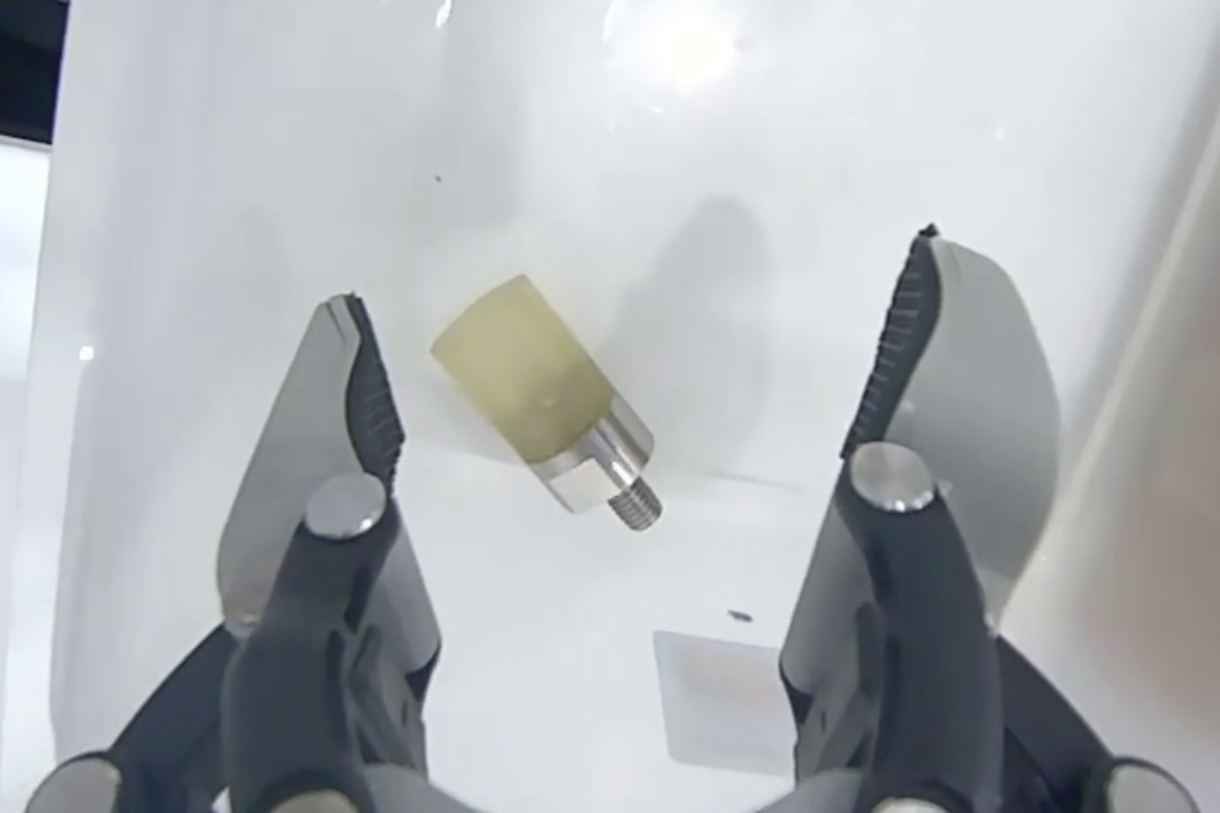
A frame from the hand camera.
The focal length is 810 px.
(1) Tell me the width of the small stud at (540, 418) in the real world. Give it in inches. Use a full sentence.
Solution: To fit around the small stud at (540, 418), the fingers should spread 1.0 in.
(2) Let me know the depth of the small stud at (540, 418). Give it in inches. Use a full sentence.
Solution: Looking through the camera, the small stud at (540, 418) is about 7.1 in away.
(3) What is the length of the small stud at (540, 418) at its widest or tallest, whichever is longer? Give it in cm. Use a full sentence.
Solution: The object referred to as the small stud at (540, 418) is roughly 6.8 cm long.
